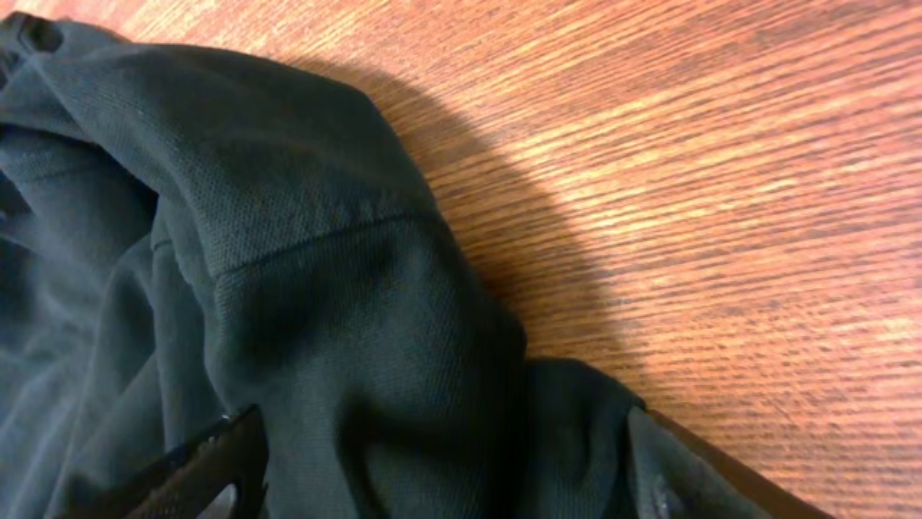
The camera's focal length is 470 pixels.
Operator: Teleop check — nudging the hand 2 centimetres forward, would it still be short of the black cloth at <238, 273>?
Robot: Nope
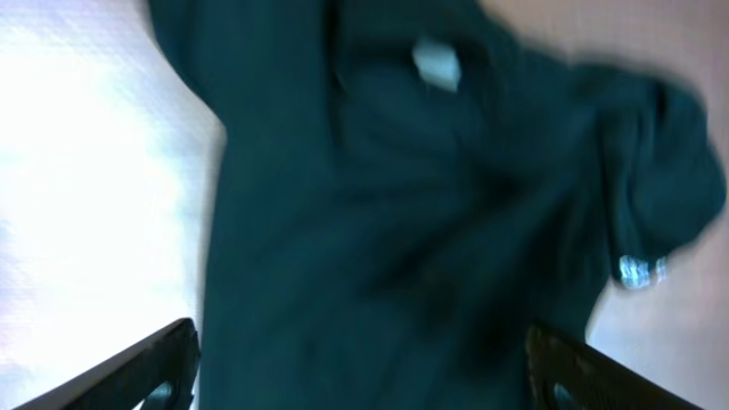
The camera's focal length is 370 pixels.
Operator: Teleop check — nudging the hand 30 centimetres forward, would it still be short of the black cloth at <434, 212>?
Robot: Nope
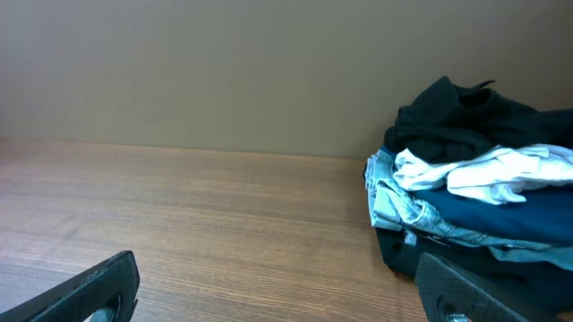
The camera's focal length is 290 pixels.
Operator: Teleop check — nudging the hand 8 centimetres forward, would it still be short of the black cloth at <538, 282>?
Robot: Yep
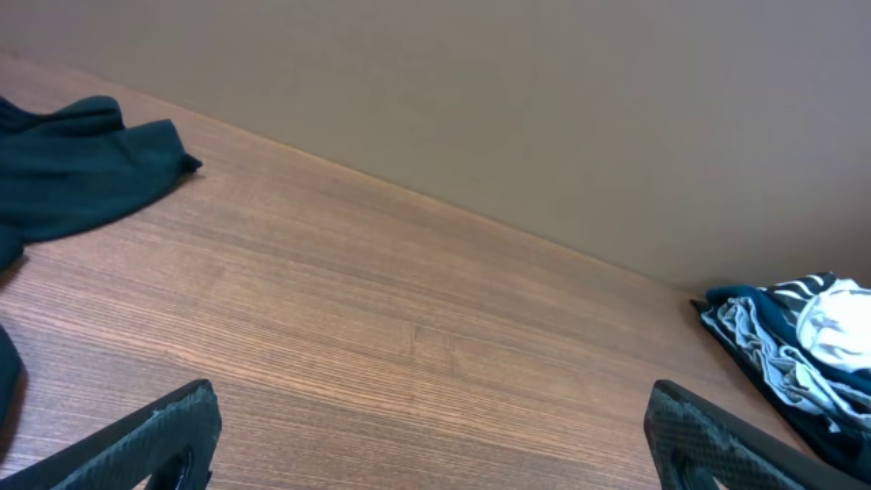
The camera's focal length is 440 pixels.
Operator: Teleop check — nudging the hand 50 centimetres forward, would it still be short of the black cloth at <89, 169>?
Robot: Nope
